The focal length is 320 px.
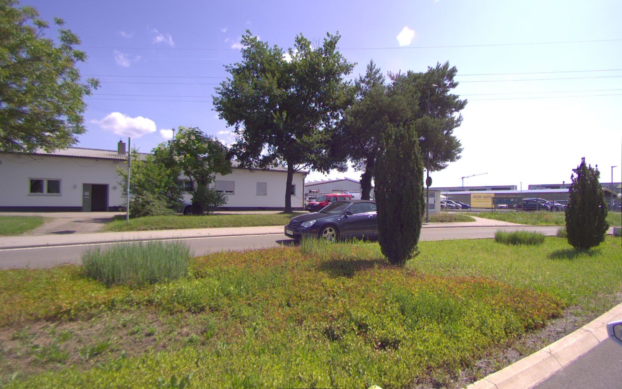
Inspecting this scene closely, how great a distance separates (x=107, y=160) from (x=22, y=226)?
53.4 ft

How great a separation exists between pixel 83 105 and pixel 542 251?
24.8 m

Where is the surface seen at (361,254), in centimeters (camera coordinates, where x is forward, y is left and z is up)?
(741, -112, -128)

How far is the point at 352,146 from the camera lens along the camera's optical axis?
2082 centimetres

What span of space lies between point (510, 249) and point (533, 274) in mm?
3331

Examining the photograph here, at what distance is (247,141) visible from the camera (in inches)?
855

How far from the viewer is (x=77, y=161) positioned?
2498 cm

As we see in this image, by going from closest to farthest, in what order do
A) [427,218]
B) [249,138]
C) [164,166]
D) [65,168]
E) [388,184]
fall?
[388,184] → [164,166] → [427,218] → [249,138] → [65,168]

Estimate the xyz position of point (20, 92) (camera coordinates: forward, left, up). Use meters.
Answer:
(15.09, 13.87, 4.72)

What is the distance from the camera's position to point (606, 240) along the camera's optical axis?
39.2ft

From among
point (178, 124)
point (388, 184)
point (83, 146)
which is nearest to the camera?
point (388, 184)

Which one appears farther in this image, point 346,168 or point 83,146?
point 83,146

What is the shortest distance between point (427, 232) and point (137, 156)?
48.7ft

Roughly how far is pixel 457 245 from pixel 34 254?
37.9 ft

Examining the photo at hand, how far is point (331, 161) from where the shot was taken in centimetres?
2024

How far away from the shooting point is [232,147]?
2142 cm

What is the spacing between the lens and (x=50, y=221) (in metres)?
14.6

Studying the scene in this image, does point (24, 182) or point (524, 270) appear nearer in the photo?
point (524, 270)

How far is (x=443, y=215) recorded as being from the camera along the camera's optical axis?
69.5ft

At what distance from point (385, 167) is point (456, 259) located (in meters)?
2.84

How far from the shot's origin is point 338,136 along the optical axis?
21.7m

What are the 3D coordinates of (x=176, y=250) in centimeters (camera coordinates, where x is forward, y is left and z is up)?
(532, 228, -86)

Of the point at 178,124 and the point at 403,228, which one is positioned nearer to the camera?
the point at 403,228
